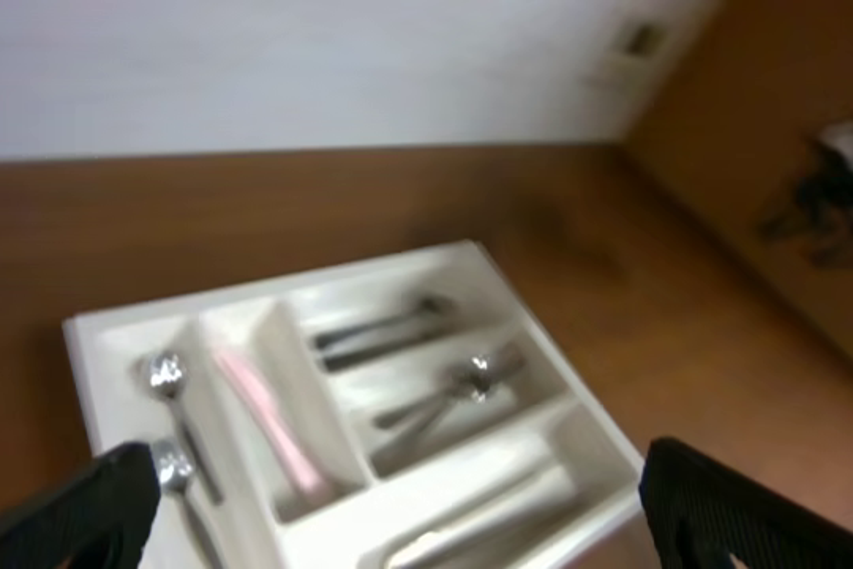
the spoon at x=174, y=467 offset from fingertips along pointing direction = 0.22 metres
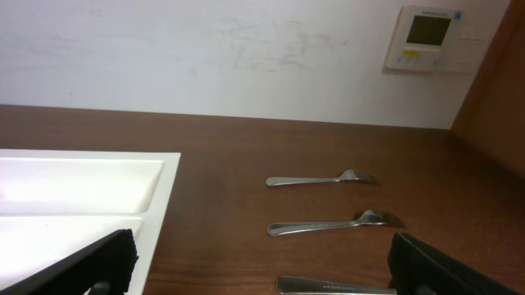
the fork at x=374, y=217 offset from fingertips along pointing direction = 0.22 metres
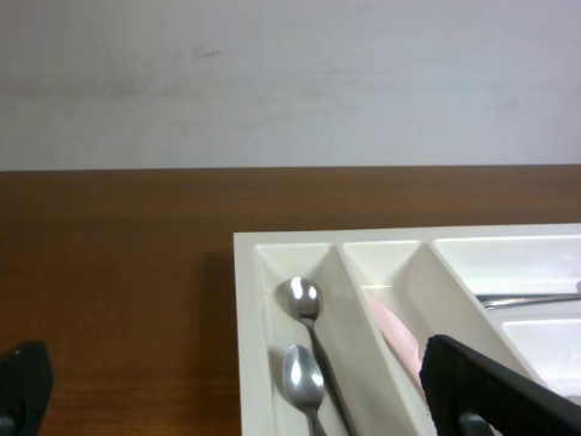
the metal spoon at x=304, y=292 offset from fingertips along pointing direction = 0.21 metres
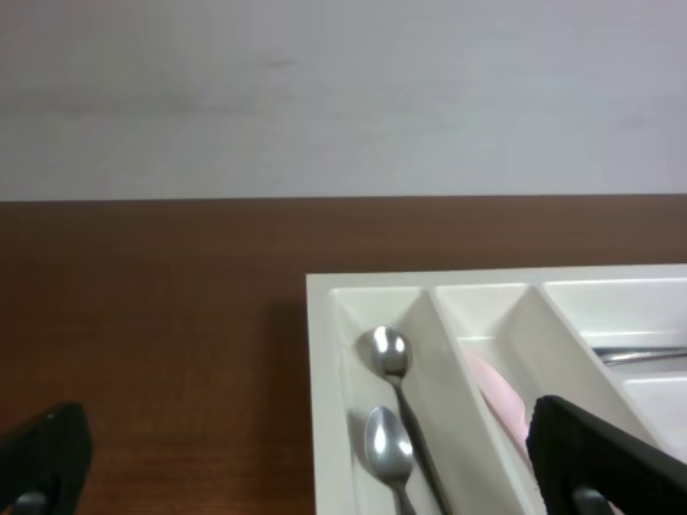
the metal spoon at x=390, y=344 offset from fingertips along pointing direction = 0.21 metres
